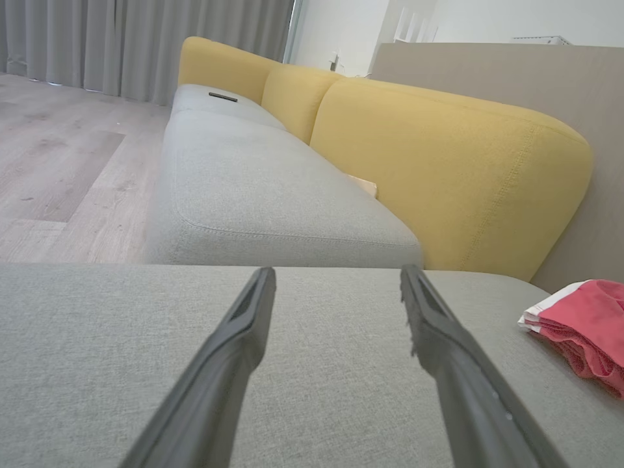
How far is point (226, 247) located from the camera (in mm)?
528

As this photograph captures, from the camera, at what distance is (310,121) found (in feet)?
5.355

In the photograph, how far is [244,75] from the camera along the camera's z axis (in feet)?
8.361

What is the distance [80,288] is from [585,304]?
504 mm

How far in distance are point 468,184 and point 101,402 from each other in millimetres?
726

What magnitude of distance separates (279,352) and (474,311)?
28.0 cm

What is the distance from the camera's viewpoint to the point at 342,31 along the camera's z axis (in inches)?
83.13

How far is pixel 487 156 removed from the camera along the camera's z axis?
2.165ft

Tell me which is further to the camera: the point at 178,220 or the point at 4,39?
the point at 4,39

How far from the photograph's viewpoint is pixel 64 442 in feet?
0.528

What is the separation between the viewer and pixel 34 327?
225 mm

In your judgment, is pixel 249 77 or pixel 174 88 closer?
pixel 249 77

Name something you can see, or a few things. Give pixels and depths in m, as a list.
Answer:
- garment (596, 325): 0.303 m
- wooden floor (17, 156): 1.348 m

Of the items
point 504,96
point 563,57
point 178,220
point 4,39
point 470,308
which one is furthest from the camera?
point 4,39

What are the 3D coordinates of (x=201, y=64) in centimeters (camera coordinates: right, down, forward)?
(-83.4, -128.7, 249.4)

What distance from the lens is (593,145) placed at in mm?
721

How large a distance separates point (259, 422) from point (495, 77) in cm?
121.7

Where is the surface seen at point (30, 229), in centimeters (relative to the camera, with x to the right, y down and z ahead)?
(-80.6, -1.4, 94.1)
